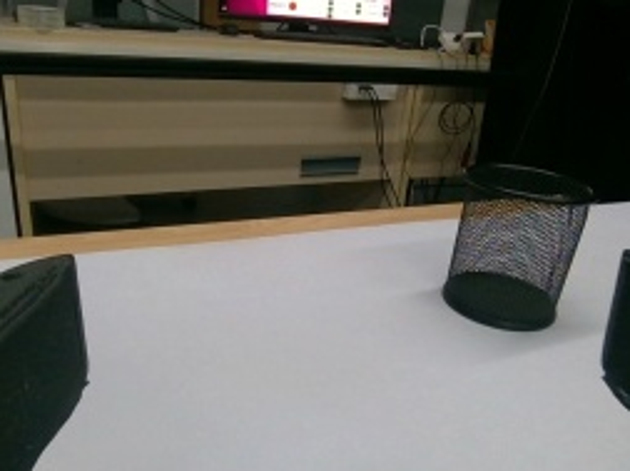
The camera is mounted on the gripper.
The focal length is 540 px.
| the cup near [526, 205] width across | 3.0 inches. |
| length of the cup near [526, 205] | 4.8 inches. |
